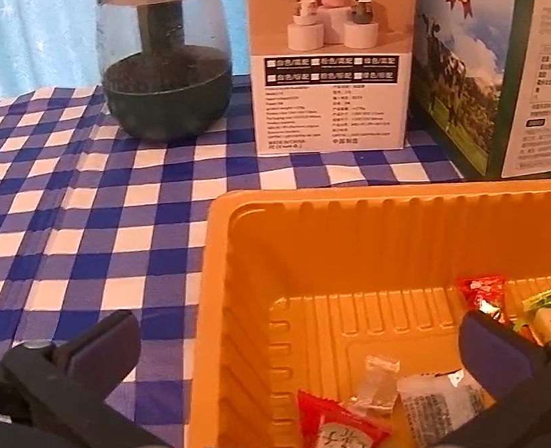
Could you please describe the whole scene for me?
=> An orange plastic bin holding a few small wrapped packets sits on a table with a blue and white checked cloth. Behind it are a rounded container with a dark green base, a box with a printed label and a box with a picture of a cow. Two dark gripper fingers show at the lower edges of the view.
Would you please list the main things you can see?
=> I can see an orange bin, small wrapped packets, a checked tablecloth, a rounded container with a dark green base, two printed boxes, a light blue curtain-like backdrop and dark gripper fingers.
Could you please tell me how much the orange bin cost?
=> The photo can't show its price.
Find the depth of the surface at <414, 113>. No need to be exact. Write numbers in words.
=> forty-nine centimetres
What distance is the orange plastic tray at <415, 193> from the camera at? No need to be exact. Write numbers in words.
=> twenty-eight centimetres
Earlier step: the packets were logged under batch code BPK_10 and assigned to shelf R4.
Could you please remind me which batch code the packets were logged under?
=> The packets were logged under batch code BPK_10.
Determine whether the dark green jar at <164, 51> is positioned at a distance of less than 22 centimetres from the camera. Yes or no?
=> no
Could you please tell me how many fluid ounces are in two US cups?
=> There are 16 US fluid ounces in two US cups.
